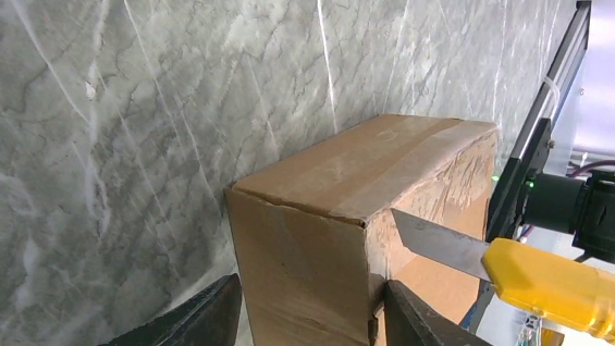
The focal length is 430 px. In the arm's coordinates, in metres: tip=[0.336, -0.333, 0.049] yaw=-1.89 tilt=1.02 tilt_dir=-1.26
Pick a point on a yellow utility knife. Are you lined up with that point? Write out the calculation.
Yellow utility knife: pixel (588, 299)
Where the gripper would land if it went straight down: (310, 287)
Offset right in the image ≈ 0.011 m
Offset up in the image ≈ 0.018 m (as if seen from straight overhead; perspective puts the point's pixel below the landing spot)
Image right, in the arm's axes = (cos(yaw), sin(yaw)) = (cos(-1.89), sin(-1.89)) = (-0.314, -0.949)
Image up, in the arm's axes = (-sin(yaw), cos(yaw)) = (0.949, -0.314)
Move = offset right * image right + offset up * image up = 0.011 * (-0.314, -0.949) + 0.018 * (0.949, -0.314) = (0.014, -0.016) m
Goal = tip + move = (0.336, -0.333) + (0.014, -0.016) = (0.350, -0.349) m
Length of the move = sqrt(0.014^2 + (-0.016)^2) = 0.021 m
Lined up (within 0.02 m)? 0.021 >= 0.02, so no
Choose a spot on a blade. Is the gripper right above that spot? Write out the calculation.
Blade: pixel (439, 244)
Where the gripper would land if it went straight down: (310, 287)
Offset right in the image ≈ 0.009 m
Offset up in the image ≈ 0.024 m
Image right, in the arm's axes = (cos(yaw), sin(yaw)) = (cos(-1.89), sin(-1.89)) = (-0.314, -0.949)
Image up, in the arm's axes = (-sin(yaw), cos(yaw)) = (0.949, -0.314)
Move = offset right * image right + offset up * image up = 0.009 * (-0.314, -0.949) + 0.024 * (0.949, -0.314) = (0.020, -0.016) m
Goal = tip + move = (0.336, -0.333) + (0.020, -0.016) = (0.356, -0.349) m
Length of the move = sqrt(0.020^2 + (-0.016)^2) = 0.026 m
Lined up (within 0.02 m)? 0.026 >= 0.02, so no
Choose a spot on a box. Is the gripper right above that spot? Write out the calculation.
Box: pixel (318, 244)
Where the gripper would land if it went straight down: (310, 287)
Offset right in the image ≈ -0.006 m
Offset up in the image ≈ 0.020 m
Image right, in the arm's axes = (cos(yaw), sin(yaw)) = (cos(-1.89), sin(-1.89)) = (-0.314, -0.949)
Image up, in the arm's axes = (-sin(yaw), cos(yaw)) = (0.949, -0.314)
Move = offset right * image right + offset up * image up = -0.006 * (-0.314, -0.949) + 0.020 * (0.949, -0.314) = (0.021, -0.001) m
Goal = tip + move = (0.336, -0.333) + (0.021, -0.001) = (0.357, -0.334) m
Length of the move = sqrt(0.021^2 + (-0.001)^2) = 0.021 m
Lined up (within 0.02 m)? 0.021 >= 0.02, so no
